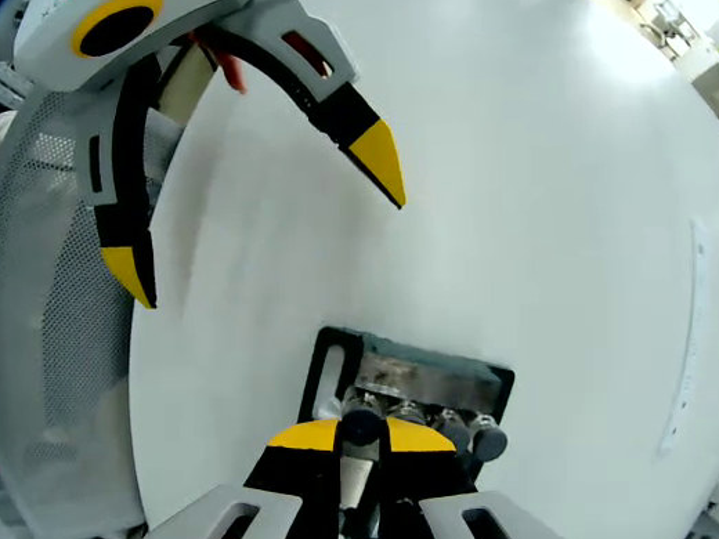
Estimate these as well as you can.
Prompt: Which of the grey rubber stopper at [362, 424] and the surface at [557, 223] is at the front, depth-wise?
Response: The grey rubber stopper at [362, 424], it seems.

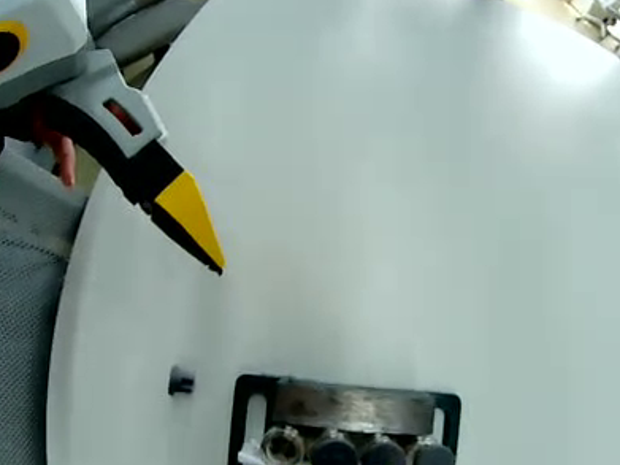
Prompt: Which of the surface at [116, 395] and the surface at [511, 143] is at the front, depth-wise?
Response: The surface at [116, 395], it seems.

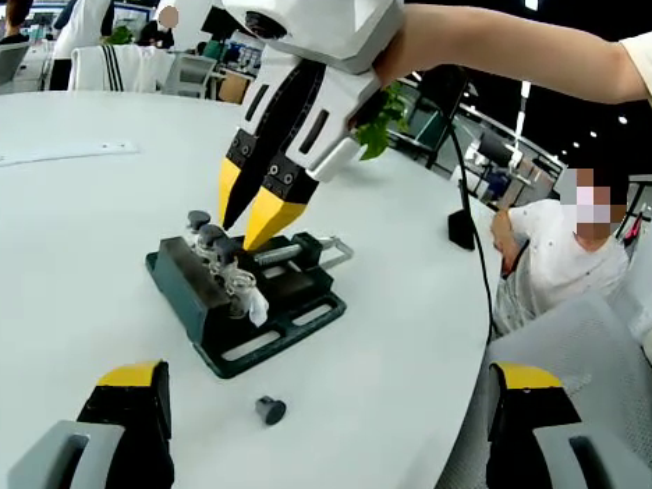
Prompt: Which of the loose stopper at [269, 407] and the surface at [428, 120] is at the front, depth-wise?
Response: The loose stopper at [269, 407], it seems.

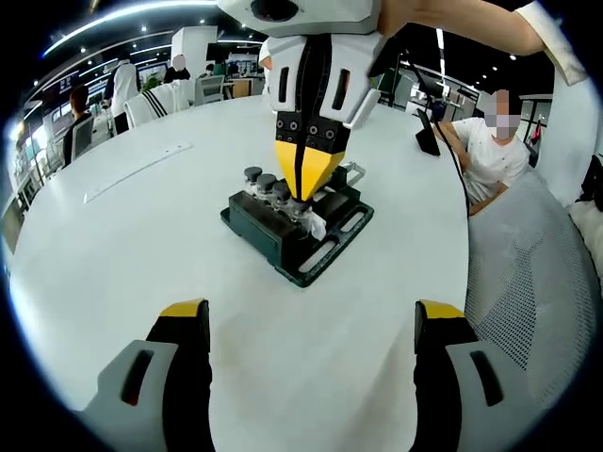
Prompt: Which of the surface at [390, 234] and the surface at [276, 229] is at the front, depth-wise?
Response: The surface at [276, 229], it seems.

